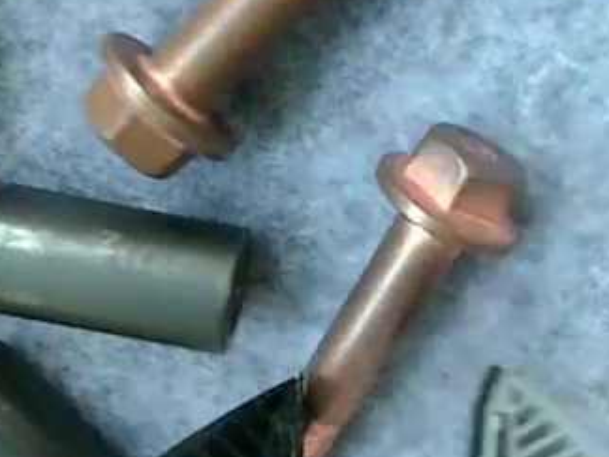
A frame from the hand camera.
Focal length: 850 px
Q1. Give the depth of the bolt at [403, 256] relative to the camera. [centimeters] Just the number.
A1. 10.6

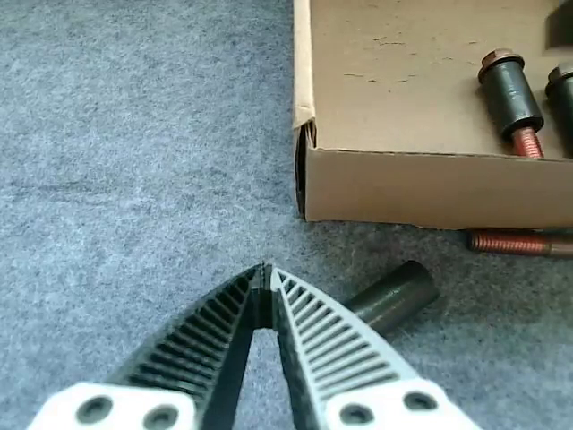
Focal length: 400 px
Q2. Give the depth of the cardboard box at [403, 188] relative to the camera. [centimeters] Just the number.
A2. 13.6

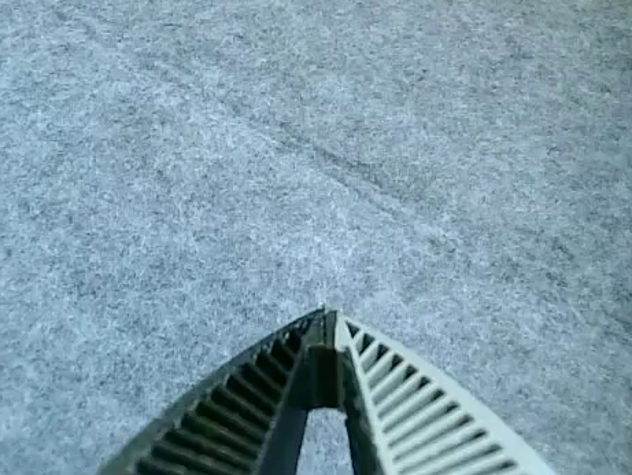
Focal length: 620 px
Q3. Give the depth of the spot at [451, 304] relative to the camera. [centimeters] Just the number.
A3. 17.2

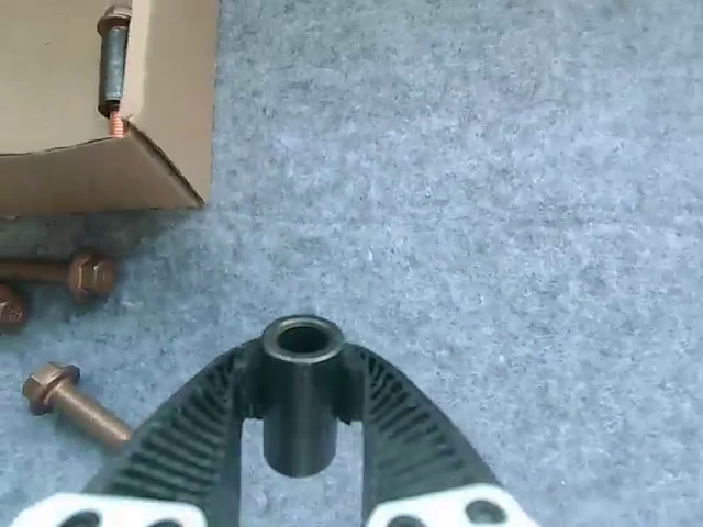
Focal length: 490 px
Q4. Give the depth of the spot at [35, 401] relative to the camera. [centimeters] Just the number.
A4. 17.6

